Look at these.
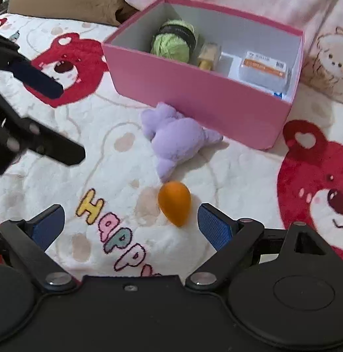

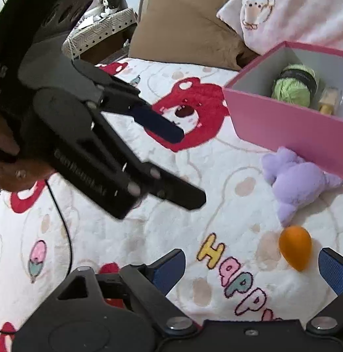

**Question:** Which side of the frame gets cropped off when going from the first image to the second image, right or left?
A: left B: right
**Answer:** B

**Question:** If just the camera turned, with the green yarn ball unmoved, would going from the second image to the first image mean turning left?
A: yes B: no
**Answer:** B

